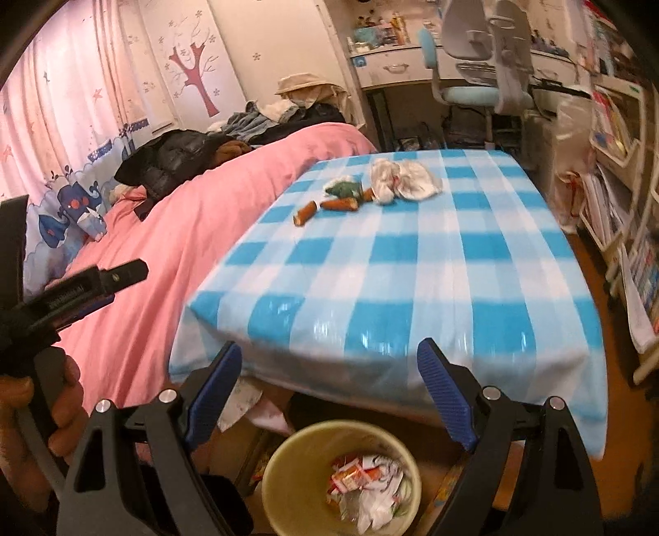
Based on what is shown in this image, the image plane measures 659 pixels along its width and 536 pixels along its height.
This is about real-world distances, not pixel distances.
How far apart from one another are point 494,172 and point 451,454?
55.6cm

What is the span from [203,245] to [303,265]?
218mm

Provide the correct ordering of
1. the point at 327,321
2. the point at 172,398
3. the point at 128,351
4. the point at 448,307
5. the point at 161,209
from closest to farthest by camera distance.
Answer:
the point at 172,398 < the point at 448,307 < the point at 327,321 < the point at 128,351 < the point at 161,209

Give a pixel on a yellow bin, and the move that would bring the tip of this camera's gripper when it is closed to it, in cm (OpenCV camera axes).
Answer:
(288, 462), offset (-6.4, 25.1, 18.4)

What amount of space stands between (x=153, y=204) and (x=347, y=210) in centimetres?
94.5

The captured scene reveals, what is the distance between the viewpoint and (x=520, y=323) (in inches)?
6.47

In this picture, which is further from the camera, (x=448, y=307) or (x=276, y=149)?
(x=276, y=149)

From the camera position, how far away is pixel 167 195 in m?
0.817

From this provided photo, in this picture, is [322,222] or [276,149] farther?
[276,149]

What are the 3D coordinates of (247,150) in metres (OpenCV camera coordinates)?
(-0.352, -0.541, 0.950)

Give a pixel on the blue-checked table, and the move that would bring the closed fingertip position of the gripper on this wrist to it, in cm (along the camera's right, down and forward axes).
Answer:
(412, 263), offset (8.7, -5.1, 13.2)

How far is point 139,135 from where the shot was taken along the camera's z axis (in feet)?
3.349

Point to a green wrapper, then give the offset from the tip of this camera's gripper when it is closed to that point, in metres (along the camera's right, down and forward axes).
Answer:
[343,189], offset (0.021, -0.179, 0.266)

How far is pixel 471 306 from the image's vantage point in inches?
7.73

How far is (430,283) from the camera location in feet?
0.763

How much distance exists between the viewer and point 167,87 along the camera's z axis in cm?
118.0

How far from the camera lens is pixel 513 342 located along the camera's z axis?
0.512 ft

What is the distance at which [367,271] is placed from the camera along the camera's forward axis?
0.896 feet

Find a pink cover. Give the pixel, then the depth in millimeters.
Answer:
[172, 231], 438 millimeters

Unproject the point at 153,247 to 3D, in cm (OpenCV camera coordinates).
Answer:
(-35.6, -5.9, 41.8)

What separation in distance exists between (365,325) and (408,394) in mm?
76
